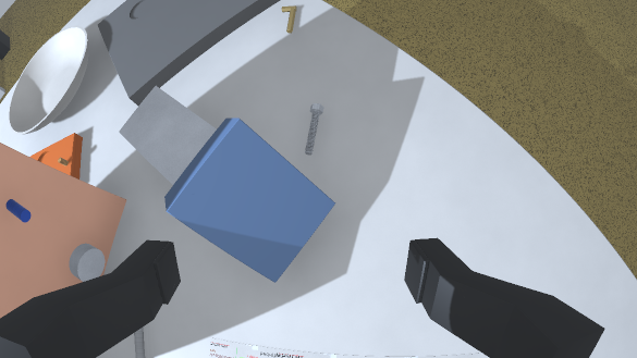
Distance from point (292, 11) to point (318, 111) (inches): 4.8
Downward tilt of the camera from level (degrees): 71
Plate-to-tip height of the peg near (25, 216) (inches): 1.0
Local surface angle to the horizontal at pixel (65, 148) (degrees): 0
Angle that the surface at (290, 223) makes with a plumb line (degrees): 45
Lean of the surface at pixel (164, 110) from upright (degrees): 90
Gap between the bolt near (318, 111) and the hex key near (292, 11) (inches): 3.5
